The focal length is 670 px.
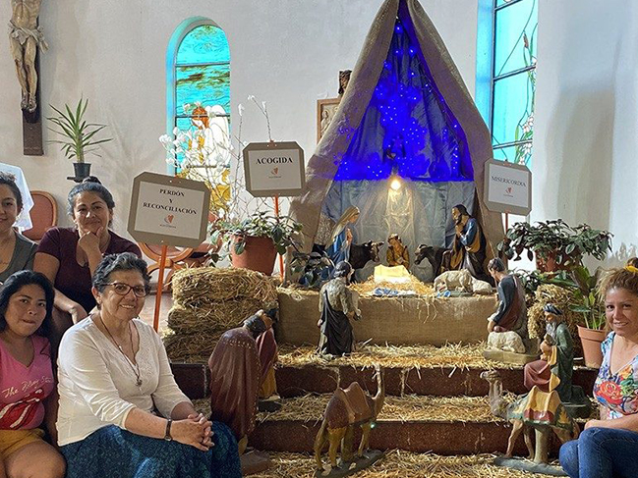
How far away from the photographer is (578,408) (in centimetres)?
333

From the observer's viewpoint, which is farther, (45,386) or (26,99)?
(26,99)

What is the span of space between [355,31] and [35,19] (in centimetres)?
398

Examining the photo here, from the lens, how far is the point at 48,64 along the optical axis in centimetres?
895

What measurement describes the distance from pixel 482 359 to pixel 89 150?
6406 millimetres

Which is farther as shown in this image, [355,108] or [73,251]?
[355,108]

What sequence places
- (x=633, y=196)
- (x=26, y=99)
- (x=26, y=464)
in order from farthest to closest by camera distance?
(x=26, y=99)
(x=633, y=196)
(x=26, y=464)

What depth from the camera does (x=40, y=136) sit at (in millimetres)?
8849

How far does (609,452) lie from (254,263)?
9.65 feet

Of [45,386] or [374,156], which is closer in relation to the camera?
[45,386]

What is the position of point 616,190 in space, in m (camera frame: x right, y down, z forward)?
(2.32, -0.38, 5.06)

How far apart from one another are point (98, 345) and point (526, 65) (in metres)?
5.55

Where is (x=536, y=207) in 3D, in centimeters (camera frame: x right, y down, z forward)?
(216, -31, 654)

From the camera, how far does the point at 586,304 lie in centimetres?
420

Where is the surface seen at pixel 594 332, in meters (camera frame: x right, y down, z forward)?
(1.68, 0.57, 3.98)

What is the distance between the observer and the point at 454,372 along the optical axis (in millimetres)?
4060

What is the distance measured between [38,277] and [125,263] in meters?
0.39

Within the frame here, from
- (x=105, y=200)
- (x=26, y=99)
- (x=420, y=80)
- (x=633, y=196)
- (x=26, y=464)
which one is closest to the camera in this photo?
(x=26, y=464)

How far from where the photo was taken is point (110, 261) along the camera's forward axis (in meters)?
2.97

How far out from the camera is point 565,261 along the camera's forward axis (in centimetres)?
474

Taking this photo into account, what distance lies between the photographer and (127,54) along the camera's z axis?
29.2ft

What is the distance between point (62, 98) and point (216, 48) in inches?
80.8

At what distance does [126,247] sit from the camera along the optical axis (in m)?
3.61
